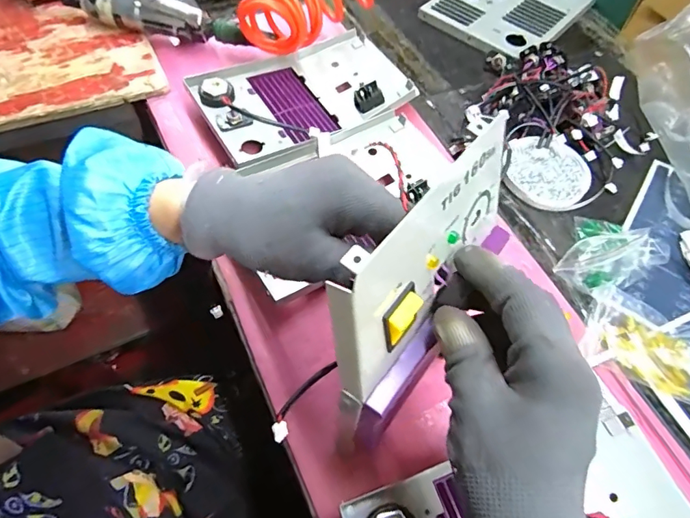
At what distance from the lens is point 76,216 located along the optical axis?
27.7cm

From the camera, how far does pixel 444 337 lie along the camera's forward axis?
0.781 feet

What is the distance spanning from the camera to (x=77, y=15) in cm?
64.3

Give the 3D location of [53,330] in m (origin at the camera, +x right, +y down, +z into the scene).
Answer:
(-0.560, 0.139, 0.951)

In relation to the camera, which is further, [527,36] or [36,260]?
[527,36]

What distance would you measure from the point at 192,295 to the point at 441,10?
0.763 m

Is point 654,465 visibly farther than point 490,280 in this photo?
Yes

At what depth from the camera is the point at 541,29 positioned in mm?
685

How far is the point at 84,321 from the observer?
95.7 cm

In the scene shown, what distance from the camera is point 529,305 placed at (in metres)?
0.214

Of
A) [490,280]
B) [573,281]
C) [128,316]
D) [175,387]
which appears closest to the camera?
[490,280]

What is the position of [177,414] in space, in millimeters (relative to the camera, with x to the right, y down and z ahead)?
(-174, 162, 506)

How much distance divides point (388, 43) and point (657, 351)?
0.519 metres

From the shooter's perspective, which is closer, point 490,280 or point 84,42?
point 490,280

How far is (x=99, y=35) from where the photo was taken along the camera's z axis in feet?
2.062

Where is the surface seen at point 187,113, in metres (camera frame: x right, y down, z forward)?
(-0.188, -0.175, 0.584)

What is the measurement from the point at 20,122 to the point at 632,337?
0.674 m

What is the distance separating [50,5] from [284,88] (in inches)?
13.85

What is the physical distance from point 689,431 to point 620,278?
142 mm

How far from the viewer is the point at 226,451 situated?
0.498 m

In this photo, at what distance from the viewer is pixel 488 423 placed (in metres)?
0.202

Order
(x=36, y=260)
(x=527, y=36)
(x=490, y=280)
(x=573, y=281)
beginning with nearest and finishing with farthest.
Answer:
(x=490, y=280) → (x=36, y=260) → (x=573, y=281) → (x=527, y=36)

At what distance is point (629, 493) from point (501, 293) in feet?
0.759
